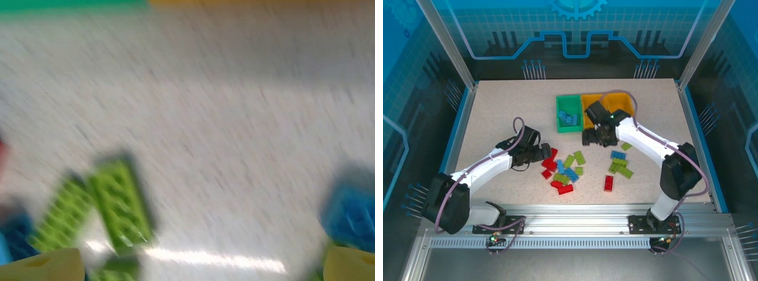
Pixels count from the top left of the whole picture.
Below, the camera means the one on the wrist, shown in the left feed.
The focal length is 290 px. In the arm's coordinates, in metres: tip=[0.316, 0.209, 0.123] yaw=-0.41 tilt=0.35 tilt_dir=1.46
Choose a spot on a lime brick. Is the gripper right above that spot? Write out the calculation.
Lime brick: pixel (119, 200)
Spot straight below the gripper: (219, 184)
Error right in the image ≈ -0.071 m
Error up in the image ≈ -0.012 m
Image right, in the arm's axes = (cos(yaw), sin(yaw)) = (cos(-0.41), sin(-0.41)) = (0.917, -0.399)
Image up, in the arm's axes = (-sin(yaw), cos(yaw)) = (0.399, 0.917)
Move = error right · image right + error up · image up = -0.071 · (0.917, -0.399) + (-0.012) · (0.399, 0.917) = (-0.070, 0.017) m
New position = tip + move = (0.316, 0.209) + (-0.070, 0.017) = (0.246, 0.226) m
Length of the move = √((-0.070)² + 0.017²) = 0.072 m
Lined up (within 0.02 m)? 0.072 ≥ 0.02, so no
